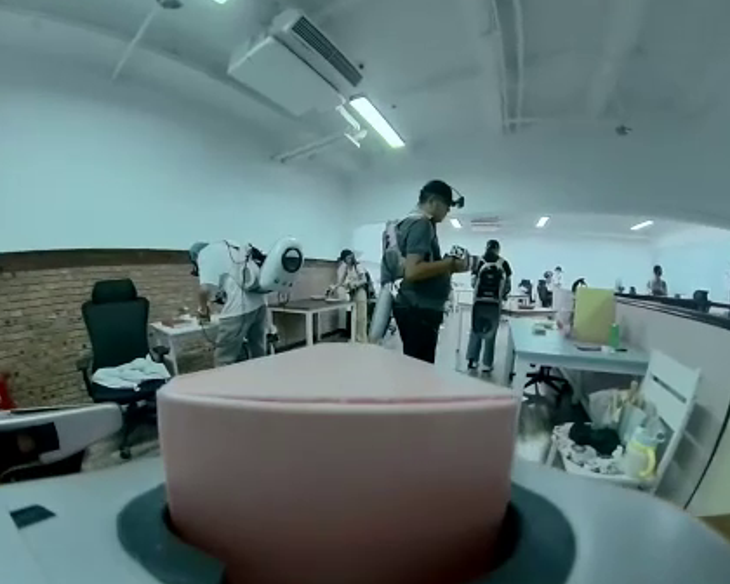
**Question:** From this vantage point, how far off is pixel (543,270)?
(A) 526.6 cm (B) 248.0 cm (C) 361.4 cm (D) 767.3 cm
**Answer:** A

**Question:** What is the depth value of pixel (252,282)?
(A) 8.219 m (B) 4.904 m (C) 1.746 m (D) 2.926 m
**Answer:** C

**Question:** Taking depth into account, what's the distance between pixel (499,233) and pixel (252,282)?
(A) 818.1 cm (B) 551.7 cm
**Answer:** B

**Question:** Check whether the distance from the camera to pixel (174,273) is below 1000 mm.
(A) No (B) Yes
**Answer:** A

